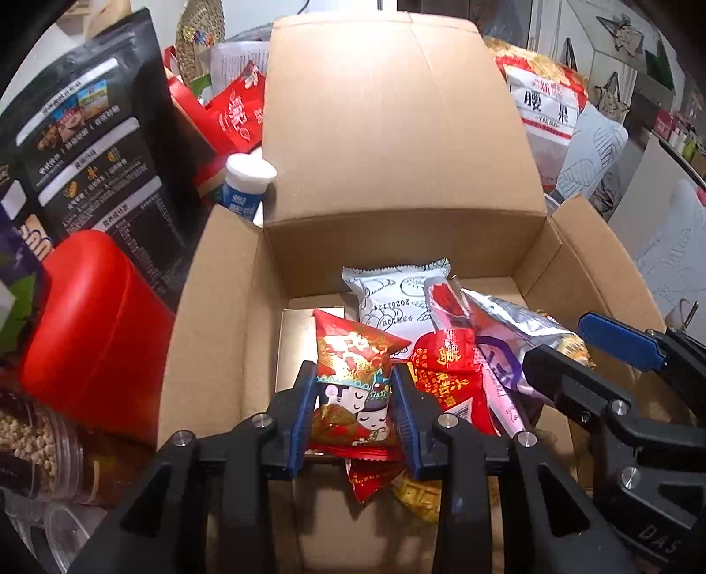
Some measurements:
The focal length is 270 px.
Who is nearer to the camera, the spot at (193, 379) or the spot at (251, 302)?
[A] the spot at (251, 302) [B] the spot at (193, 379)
[B] the spot at (193, 379)

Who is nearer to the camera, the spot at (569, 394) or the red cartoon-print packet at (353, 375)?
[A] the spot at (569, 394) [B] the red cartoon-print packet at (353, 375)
[A] the spot at (569, 394)

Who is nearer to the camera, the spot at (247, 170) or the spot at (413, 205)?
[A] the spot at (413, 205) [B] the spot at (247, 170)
[B] the spot at (247, 170)

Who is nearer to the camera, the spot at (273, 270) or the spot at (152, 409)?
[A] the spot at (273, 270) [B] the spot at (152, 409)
[B] the spot at (152, 409)

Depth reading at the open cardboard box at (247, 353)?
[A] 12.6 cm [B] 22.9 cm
[A] 12.6 cm

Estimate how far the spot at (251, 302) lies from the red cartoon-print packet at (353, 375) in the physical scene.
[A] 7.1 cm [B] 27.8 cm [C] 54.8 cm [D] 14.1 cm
[A] 7.1 cm

